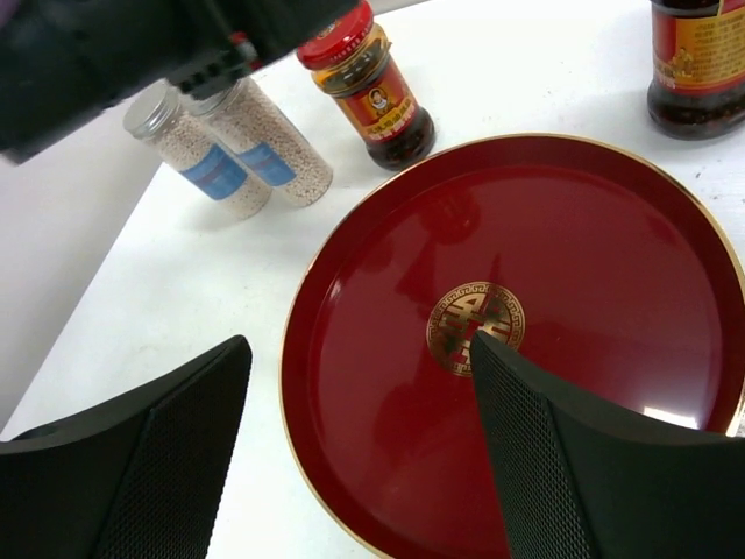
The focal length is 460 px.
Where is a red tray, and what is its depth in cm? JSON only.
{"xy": [560, 245], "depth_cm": 31.5}
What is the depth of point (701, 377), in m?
0.240
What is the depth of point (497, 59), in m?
0.437
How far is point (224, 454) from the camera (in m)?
0.123
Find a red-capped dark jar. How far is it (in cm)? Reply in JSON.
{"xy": [350, 61], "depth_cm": 33.5}
